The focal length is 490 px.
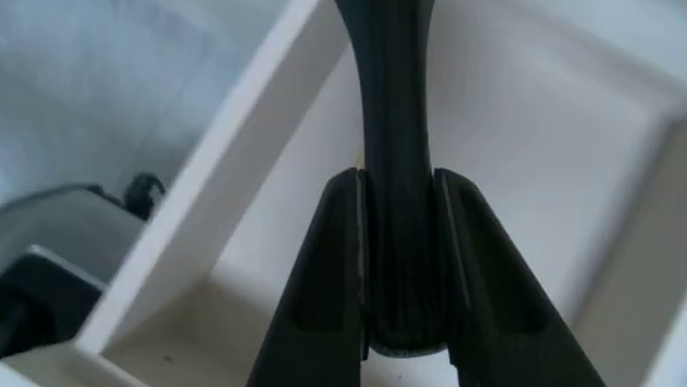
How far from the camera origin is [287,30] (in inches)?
13.27

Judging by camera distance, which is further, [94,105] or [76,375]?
[94,105]

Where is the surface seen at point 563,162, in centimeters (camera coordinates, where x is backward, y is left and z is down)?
(-46.3, -21.3, -3.0)

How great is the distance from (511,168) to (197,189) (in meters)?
0.294

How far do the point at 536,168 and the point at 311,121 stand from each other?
0.724ft

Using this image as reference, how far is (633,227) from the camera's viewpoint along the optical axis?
1.389 ft

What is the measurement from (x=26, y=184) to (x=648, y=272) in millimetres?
904

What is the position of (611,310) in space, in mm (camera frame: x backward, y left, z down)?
(-386, -218, 95)

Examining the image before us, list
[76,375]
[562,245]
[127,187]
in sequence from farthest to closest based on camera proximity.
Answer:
[127,187]
[562,245]
[76,375]

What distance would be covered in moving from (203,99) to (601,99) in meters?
0.623

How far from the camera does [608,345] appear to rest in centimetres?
36.2

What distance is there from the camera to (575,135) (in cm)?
46.6

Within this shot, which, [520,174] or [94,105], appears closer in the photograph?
[520,174]

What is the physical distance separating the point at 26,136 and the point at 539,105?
82.3cm

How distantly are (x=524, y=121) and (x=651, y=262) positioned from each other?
0.559 feet

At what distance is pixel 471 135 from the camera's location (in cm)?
46.9

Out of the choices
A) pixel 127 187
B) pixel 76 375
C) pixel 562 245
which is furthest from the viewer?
pixel 127 187

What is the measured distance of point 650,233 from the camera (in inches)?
15.47

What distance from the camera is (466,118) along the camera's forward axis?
1.542 feet

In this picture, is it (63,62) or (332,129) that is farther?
(63,62)

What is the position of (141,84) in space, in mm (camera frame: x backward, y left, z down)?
(-853, 347, -187)

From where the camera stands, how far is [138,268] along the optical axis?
0.319 m

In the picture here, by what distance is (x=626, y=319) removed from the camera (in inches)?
14.18
